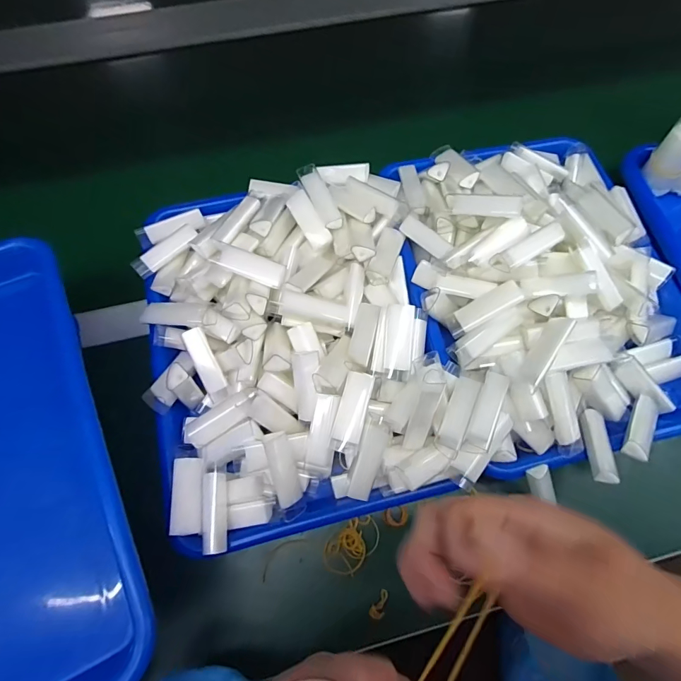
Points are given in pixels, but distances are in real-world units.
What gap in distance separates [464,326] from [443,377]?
0.169ft

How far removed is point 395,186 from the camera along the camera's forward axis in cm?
40.8

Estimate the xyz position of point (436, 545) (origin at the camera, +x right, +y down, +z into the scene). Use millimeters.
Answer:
(46, 97, 190)

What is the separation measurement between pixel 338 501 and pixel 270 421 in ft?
0.274

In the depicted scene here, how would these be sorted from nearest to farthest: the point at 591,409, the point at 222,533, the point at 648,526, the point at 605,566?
1. the point at 605,566
2. the point at 222,533
3. the point at 591,409
4. the point at 648,526

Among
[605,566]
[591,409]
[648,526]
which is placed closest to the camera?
[605,566]

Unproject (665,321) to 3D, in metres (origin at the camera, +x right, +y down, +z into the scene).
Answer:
(0.304, -0.018, 0.375)

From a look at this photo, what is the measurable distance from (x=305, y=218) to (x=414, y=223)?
10.3 cm

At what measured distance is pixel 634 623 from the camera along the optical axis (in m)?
0.164

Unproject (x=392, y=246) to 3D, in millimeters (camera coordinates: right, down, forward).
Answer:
(48, -88, 379)

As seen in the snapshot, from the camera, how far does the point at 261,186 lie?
1.360 feet

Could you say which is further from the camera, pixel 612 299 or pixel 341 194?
pixel 341 194

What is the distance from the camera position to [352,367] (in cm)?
33.8

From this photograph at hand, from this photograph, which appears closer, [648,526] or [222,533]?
[222,533]

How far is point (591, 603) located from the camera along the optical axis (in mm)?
160

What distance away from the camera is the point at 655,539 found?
35.9 cm

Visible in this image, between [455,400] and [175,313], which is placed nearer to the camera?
[455,400]

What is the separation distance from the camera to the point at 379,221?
1.313 feet

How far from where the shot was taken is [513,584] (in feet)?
0.546

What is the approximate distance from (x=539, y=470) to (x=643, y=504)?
0.155 metres

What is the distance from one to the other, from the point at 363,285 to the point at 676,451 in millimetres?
326

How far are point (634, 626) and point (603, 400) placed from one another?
0.212m

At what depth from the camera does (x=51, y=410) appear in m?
0.287
